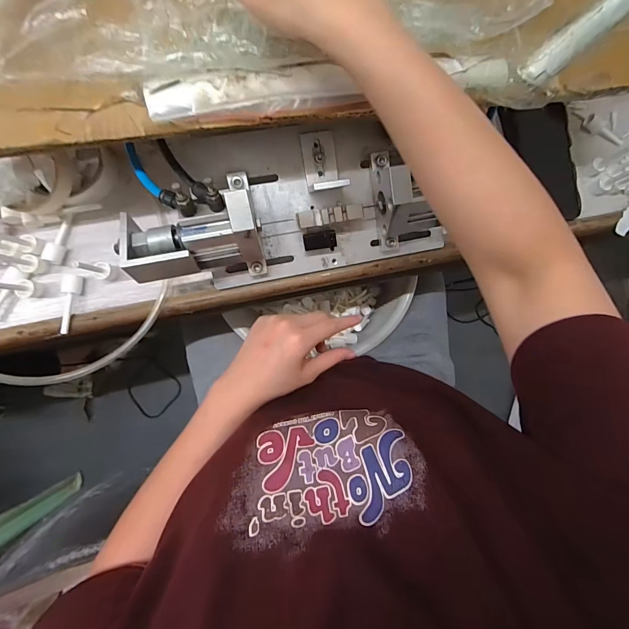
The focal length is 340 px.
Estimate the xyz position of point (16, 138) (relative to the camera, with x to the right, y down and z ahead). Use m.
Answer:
(-0.230, -0.138, 0.269)

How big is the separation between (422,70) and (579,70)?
0.676 feet

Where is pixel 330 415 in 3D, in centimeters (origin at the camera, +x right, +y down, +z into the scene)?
(1.4, 8.3, 29.1)

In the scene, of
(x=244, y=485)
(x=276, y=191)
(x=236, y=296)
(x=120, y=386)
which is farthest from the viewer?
(x=120, y=386)

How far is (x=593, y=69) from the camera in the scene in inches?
11.13

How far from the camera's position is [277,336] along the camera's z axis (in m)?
0.323

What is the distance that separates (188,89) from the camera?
0.849 ft

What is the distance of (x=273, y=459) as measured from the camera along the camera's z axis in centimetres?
26.3

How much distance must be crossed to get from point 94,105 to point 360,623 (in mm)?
378

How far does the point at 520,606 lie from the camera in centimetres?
15.3

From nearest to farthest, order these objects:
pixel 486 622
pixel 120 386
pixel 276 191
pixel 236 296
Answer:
1. pixel 486 622
2. pixel 276 191
3. pixel 236 296
4. pixel 120 386

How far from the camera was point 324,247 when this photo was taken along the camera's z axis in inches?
14.95

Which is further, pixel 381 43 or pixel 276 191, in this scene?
pixel 276 191

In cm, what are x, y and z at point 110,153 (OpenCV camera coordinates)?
(-22.4, -18.0, 37.9)

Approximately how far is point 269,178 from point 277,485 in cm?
29.3

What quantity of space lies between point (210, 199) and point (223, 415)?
19.5 centimetres

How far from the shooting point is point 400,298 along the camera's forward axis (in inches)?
24.24

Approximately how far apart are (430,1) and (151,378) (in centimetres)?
115.1

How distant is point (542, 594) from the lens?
0.152 meters

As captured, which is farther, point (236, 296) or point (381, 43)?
point (236, 296)

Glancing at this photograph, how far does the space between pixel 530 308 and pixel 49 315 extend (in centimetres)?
47.8

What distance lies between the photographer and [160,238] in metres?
0.333

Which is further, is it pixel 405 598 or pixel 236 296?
pixel 236 296
